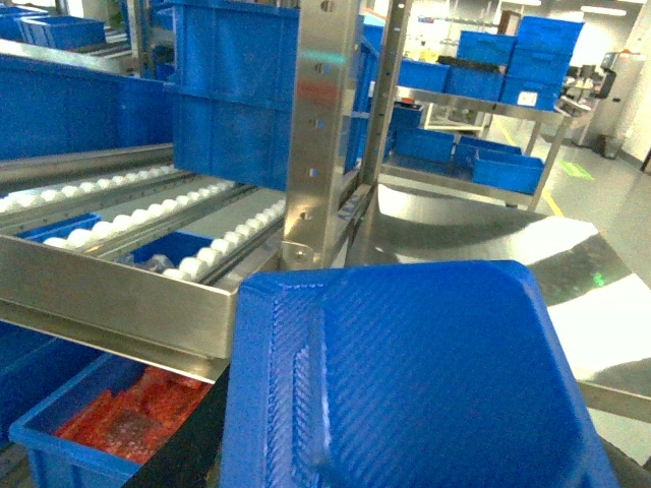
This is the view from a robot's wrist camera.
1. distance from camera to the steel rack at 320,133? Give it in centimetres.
40.4 cm.
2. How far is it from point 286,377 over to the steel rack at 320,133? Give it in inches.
Just about 14.2 in.
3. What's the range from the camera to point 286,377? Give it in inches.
Estimated at 2.8 in.
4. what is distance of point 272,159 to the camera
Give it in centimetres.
Approximately 80.7 cm.
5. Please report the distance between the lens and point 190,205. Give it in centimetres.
Close to 68.6 cm.
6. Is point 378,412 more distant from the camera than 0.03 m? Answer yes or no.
Yes
